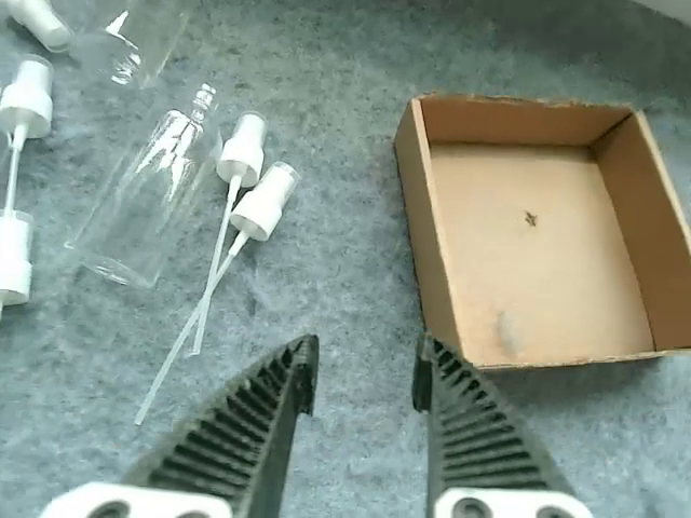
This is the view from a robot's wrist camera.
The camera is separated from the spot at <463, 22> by thirty-six centimetres.
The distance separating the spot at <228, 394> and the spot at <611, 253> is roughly twenty-eight centimetres.
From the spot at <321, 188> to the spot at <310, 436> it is fourteen centimetres.
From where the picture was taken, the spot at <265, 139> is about twenty-eight centimetres away.
